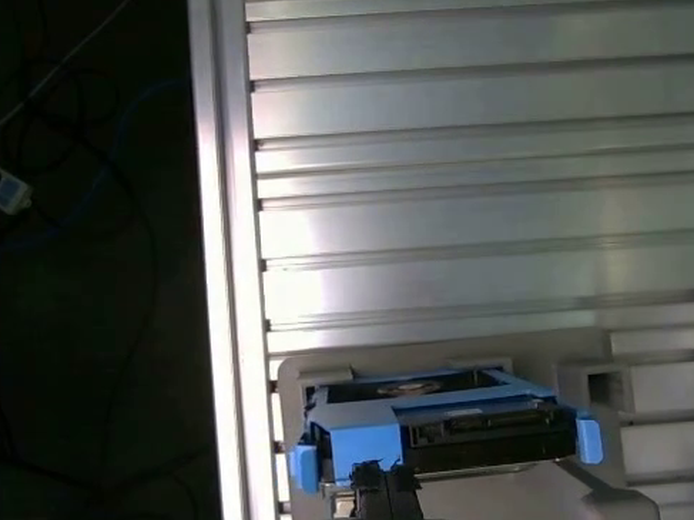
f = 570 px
1. Estimate the distance that separates point 432,103 and the holder at 602,505. (in m)
0.259 m
2. Along the viewing direction, how far away is the holder at 602,505? (in m)
0.223 m
3. I'd like to know which is nearer the camera: the disk at 436,428 or point 691,398.
the disk at 436,428
4. Based on this photo, what's the distance between point 230,103 and the disk at 436,428? (in m)
0.257 m
5. Tell me the distance between the camera and point 230,103. (in m)
0.374 m
6. I'm trying to tell which is farther from the camera, point 432,103 or point 0,69.
point 0,69
7. Looking at this photo, is point 0,130 or point 413,373 farther from where the picture was taken?
point 0,130
